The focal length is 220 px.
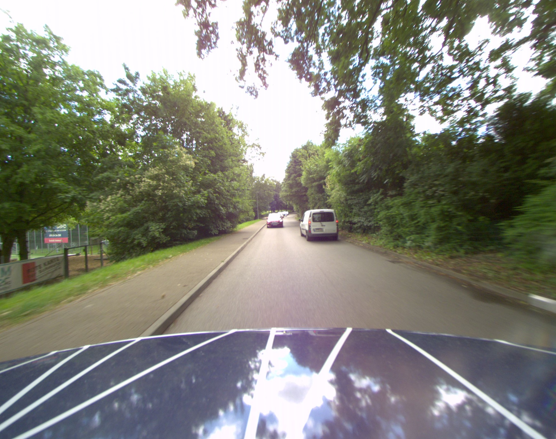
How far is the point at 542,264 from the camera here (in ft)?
13.4

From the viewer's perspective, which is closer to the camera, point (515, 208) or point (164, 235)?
point (515, 208)

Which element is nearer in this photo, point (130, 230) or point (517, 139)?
point (517, 139)

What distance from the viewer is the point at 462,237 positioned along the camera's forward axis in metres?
5.99

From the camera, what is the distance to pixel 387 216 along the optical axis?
8654 millimetres

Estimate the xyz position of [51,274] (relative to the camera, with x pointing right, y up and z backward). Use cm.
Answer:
(-1199, -291, -1162)

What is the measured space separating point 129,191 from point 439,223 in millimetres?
12025

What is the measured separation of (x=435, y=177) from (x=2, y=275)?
54.8 ft

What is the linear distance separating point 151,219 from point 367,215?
11075 mm

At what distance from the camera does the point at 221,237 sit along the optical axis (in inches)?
613

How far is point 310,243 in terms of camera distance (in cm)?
1174

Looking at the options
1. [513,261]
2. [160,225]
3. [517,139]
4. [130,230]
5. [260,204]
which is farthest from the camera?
[260,204]

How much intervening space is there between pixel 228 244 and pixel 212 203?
103 inches

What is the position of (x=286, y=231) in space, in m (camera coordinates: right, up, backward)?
(0.73, -1.08, -20.60)

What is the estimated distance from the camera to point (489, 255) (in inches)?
226

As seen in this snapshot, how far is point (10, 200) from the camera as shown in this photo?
11124mm

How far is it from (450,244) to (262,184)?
172 feet

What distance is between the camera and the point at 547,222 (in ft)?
12.3

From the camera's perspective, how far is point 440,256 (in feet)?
20.6

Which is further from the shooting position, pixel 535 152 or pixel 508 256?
pixel 535 152

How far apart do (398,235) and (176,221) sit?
974cm

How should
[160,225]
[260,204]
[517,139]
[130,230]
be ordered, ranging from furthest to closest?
[260,204] → [160,225] → [130,230] → [517,139]

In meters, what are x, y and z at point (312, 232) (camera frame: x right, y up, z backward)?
(1.70, -0.67, -11.17)
